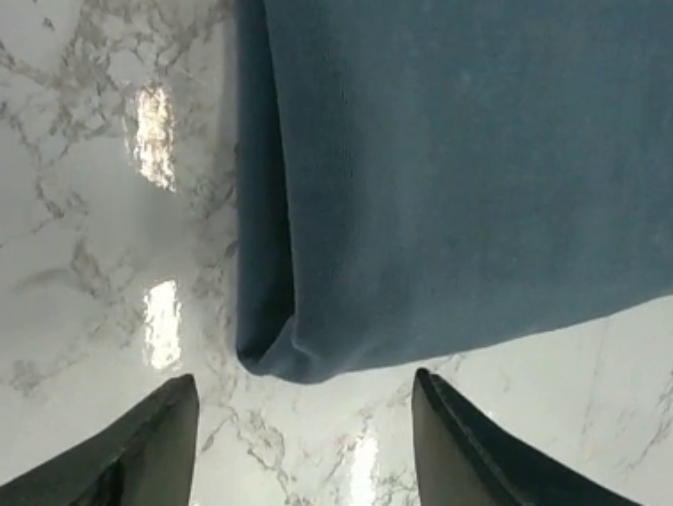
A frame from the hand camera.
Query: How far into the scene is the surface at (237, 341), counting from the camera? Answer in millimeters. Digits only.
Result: 183
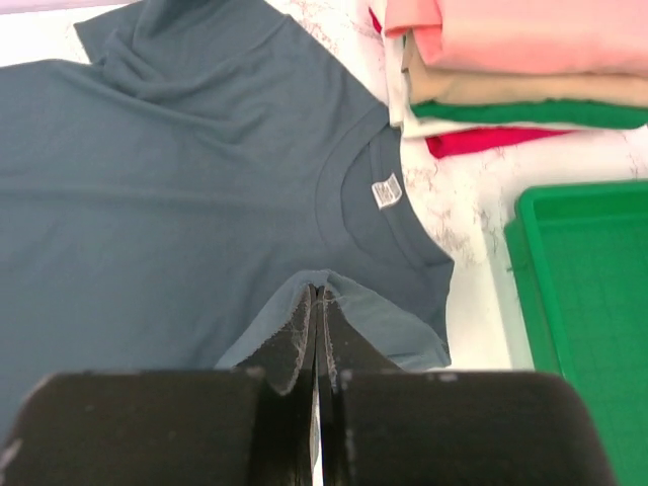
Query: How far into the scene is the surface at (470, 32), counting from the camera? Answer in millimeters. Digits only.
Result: 277
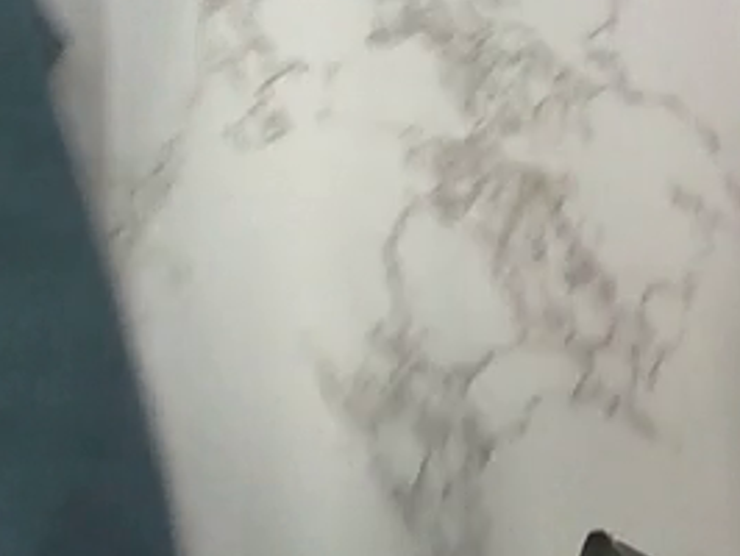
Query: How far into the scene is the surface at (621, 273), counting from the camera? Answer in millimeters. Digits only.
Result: 221
